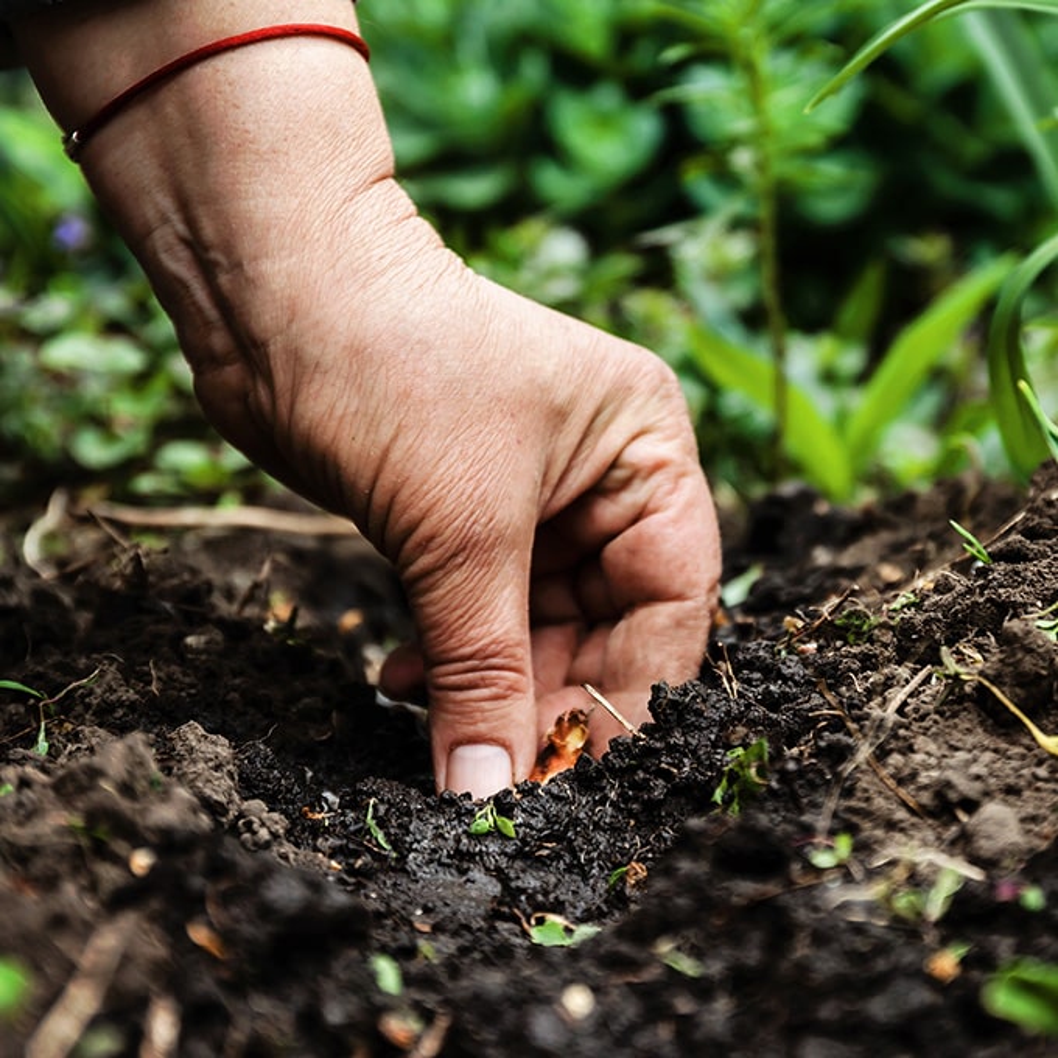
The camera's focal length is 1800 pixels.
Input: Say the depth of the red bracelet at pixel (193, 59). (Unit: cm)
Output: 35.6cm
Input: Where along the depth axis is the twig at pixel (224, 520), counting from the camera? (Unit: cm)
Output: 53.8cm
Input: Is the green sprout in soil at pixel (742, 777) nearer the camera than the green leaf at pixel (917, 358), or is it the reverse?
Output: The green sprout in soil
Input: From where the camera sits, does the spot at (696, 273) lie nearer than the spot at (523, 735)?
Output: No
